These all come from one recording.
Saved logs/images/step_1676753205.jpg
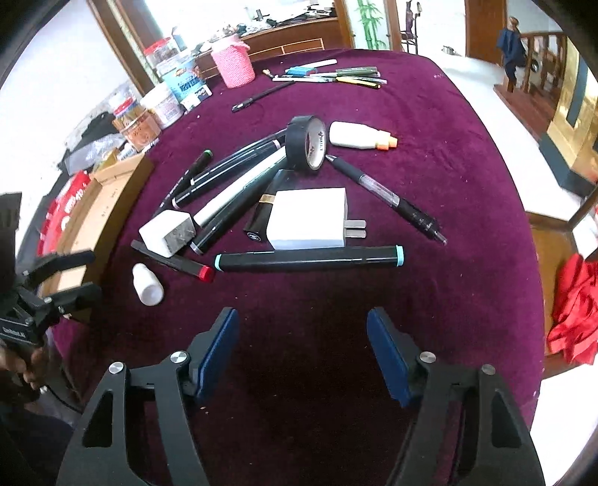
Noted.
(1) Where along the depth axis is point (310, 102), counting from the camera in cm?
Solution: 31 cm
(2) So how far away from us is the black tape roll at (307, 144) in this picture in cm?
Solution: 19 cm
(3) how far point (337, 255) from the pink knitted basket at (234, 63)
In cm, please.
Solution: 53 cm
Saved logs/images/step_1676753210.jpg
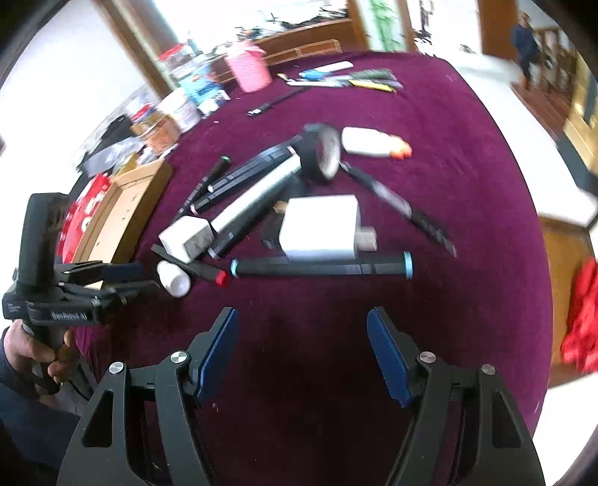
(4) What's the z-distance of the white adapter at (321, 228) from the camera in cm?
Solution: 17 cm
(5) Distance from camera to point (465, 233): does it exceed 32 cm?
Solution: No
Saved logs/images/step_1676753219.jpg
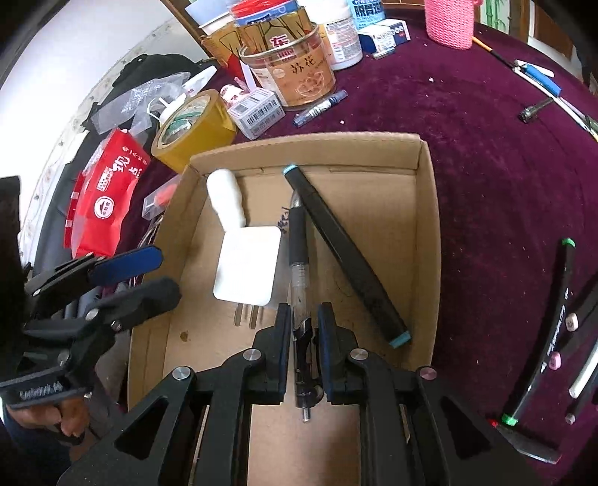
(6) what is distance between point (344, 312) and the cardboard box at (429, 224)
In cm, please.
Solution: 7 cm
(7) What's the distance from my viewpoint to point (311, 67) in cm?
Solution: 17 cm
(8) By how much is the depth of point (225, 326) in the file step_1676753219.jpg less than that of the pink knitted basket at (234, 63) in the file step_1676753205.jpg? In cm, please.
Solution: 23 cm
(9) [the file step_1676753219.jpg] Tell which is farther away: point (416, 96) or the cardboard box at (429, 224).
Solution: Point (416, 96)
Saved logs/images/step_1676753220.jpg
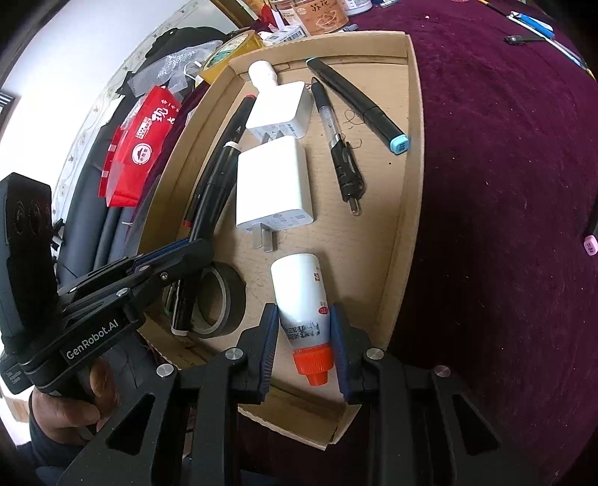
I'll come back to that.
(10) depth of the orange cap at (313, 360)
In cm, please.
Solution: 10 cm
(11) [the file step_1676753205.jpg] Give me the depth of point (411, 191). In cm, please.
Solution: 18 cm
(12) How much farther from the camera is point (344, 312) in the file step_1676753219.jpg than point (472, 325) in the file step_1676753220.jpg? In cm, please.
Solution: 4 cm
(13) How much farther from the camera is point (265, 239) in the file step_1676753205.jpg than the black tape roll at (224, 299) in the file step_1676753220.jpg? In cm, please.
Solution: 5 cm
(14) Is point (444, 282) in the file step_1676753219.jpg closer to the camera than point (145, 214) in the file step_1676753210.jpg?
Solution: Yes
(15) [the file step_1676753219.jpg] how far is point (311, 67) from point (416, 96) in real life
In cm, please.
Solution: 11 cm
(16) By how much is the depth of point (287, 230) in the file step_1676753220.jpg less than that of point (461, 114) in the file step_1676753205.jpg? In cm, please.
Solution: 7 cm
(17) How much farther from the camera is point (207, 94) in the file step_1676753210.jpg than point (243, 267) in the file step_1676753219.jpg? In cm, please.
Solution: 33 cm
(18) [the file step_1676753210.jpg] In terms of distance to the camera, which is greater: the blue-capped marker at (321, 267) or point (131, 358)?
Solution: Point (131, 358)
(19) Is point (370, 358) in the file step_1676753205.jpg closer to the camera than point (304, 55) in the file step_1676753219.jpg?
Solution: Yes
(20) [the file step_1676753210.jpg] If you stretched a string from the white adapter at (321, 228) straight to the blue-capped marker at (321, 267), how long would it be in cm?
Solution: 3 cm
